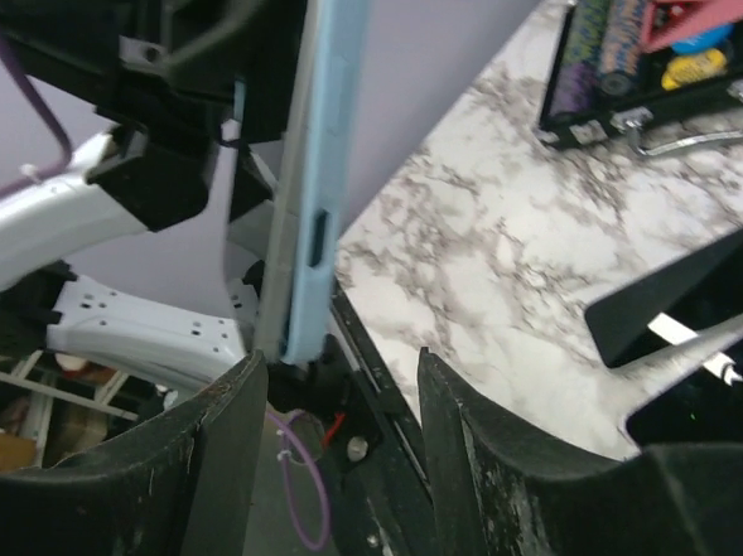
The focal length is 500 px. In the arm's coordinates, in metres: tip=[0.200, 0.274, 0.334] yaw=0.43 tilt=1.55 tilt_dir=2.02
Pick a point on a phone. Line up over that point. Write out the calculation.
Phone: pixel (708, 288)
Where the gripper would land: (670, 538)
Error right in the image ~ 0.092 m
Error up in the image ~ 0.161 m
Image right, in the arm's axes = (cos(yaw), sin(yaw)) = (cos(0.43), sin(0.43)) = (0.909, 0.417)
Image up, in the arm's axes = (-sin(yaw), cos(yaw)) = (-0.417, 0.909)
Move = error right * image right + error up * image up = 0.092 * (0.909, 0.417) + 0.161 * (-0.417, 0.909) = (0.016, 0.185) m
Target = tip + move = (0.200, 0.274) + (0.016, 0.185) = (0.216, 0.459) m
Distance to move = sqrt(0.016**2 + 0.185**2) = 0.186 m
Lined up to begin with (within 0.02 m)? 0.186 >= 0.02, so no
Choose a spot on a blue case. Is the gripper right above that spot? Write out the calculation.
Blue case: pixel (343, 20)
Where the gripper would land: (670, 538)
Error right in the image ~ 0.054 m, ignoring height (the point only appears left of the landing spot because of the viewpoint)
Error up in the image ~ 0.047 m
Image right, in the arm's axes = (cos(yaw), sin(yaw)) = (cos(0.43), sin(0.43)) = (0.909, 0.417)
Image up, in the arm's axes = (-sin(yaw), cos(yaw)) = (-0.417, 0.909)
Move = error right * image right + error up * image up = 0.054 * (0.909, 0.417) + 0.047 * (-0.417, 0.909) = (0.029, 0.065) m
Target = tip + move = (0.200, 0.274) + (0.029, 0.065) = (0.229, 0.339) m
Distance to move = sqrt(0.029**2 + 0.065**2) = 0.071 m
Lined up (within 0.02 m)? 0.071 >= 0.02, so no
